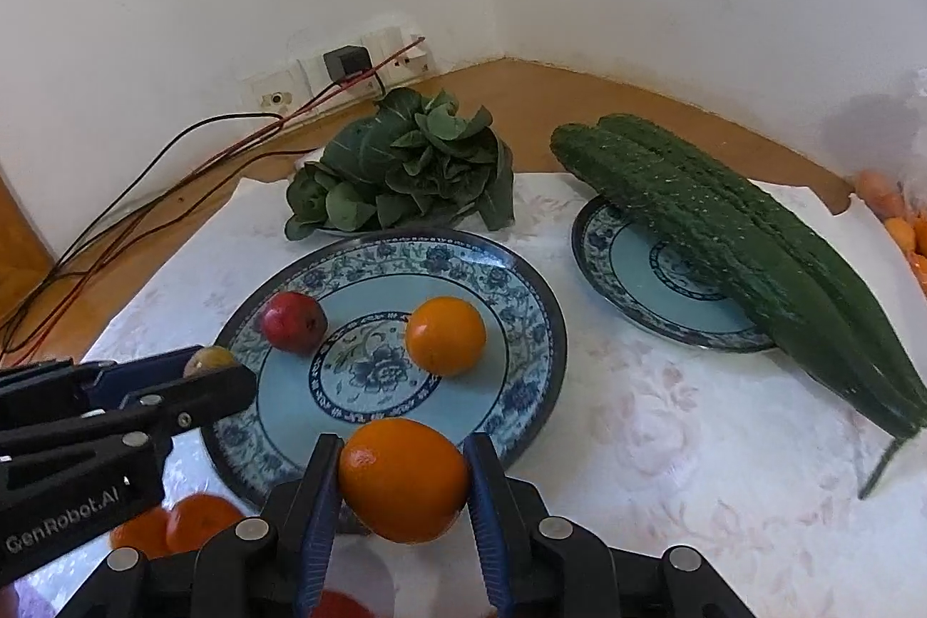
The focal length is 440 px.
The distance of the red apple at (292, 322) from the orange at (403, 477) is about 128mm.
A gripper closing on the orange at (403, 477) needs an opening of about 33mm.
A gripper closing on the red apple at (292, 322) needs an opening of about 34mm.
Of the red apple at (292, 322) and the large blue patterned plate at (368, 283), the one in front from the camera's view is the red apple.
